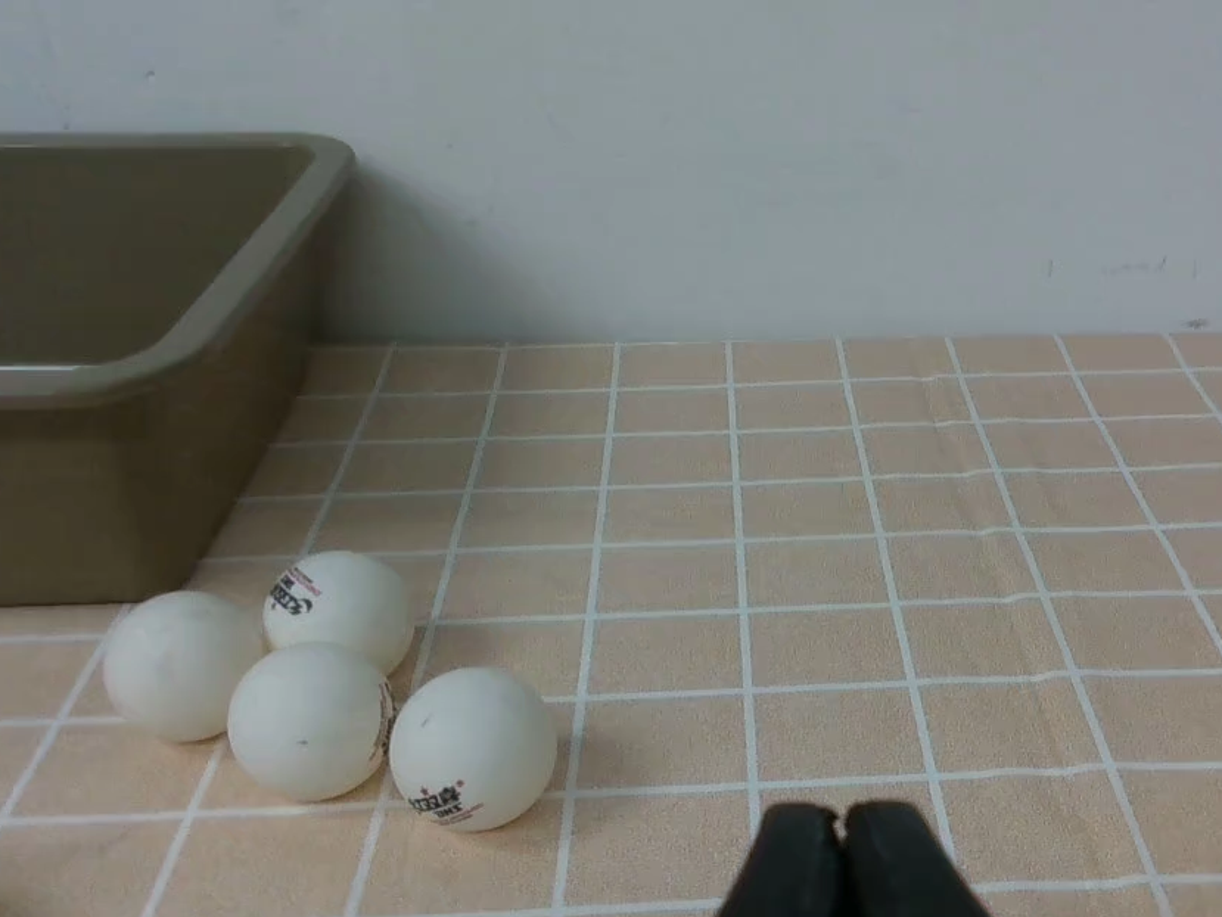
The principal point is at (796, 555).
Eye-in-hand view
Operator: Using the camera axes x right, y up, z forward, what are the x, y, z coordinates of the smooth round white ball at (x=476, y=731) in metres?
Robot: -0.076, -0.042, 0.318
